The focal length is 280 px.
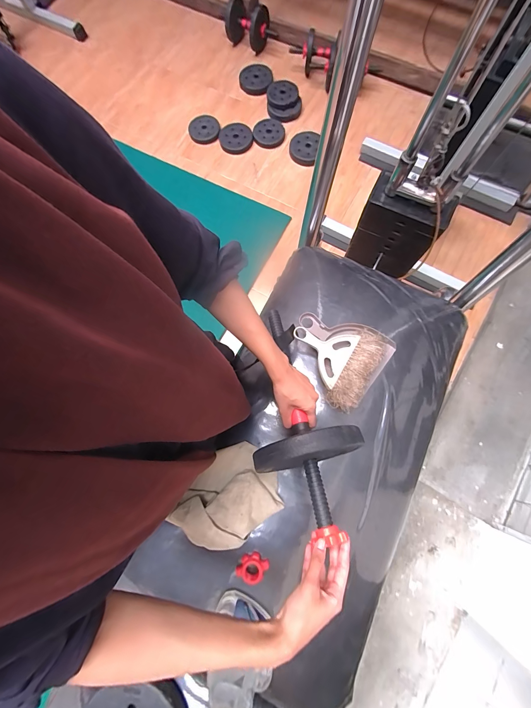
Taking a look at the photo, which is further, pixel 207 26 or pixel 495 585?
pixel 207 26

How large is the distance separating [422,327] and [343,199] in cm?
109.7

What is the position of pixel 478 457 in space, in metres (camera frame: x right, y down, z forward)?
(0.842, 0.408, 1.127)

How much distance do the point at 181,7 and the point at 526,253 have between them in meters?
2.303

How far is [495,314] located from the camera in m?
1.255

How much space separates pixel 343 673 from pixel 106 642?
41.3 centimetres

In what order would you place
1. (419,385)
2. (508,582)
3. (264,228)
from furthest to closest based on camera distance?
1. (264,228)
2. (508,582)
3. (419,385)

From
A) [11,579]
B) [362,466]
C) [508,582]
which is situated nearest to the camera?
[11,579]

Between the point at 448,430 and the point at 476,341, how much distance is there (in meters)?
0.415

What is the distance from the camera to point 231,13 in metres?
1.484

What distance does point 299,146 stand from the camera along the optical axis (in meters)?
1.443

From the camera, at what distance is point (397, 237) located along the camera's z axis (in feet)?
2.658

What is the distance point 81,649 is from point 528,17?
1533 millimetres

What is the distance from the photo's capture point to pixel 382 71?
152.7cm

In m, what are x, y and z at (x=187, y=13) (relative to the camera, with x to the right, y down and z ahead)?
(-0.447, -1.952, 1.632)

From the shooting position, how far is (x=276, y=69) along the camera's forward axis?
5.274 ft

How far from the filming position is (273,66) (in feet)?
5.270

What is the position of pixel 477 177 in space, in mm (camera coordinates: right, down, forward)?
(1028, -859, 1380)

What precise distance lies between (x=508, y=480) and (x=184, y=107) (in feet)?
7.804

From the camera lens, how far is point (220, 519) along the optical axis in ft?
1.498

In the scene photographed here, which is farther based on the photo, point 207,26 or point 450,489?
point 207,26

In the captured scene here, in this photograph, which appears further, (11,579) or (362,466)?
(362,466)

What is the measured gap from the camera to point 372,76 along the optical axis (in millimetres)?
1563
